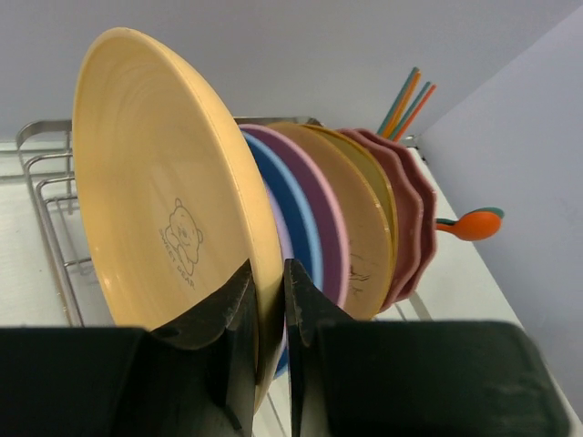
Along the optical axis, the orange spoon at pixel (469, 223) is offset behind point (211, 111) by 0.237 meters.
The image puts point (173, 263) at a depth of 0.210 meters.
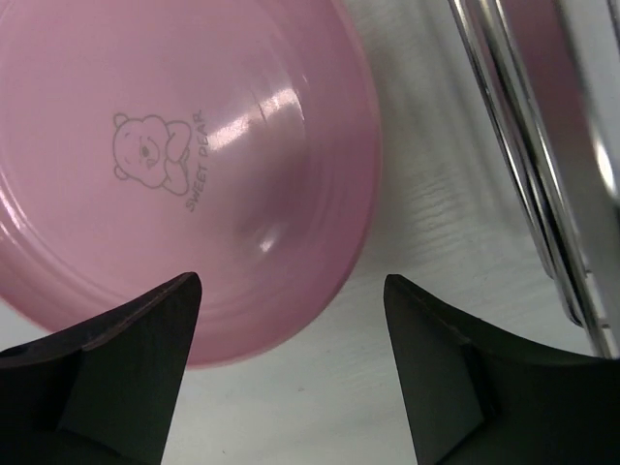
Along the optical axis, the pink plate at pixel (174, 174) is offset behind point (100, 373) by 0.098 meters.
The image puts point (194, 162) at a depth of 0.172 meters.
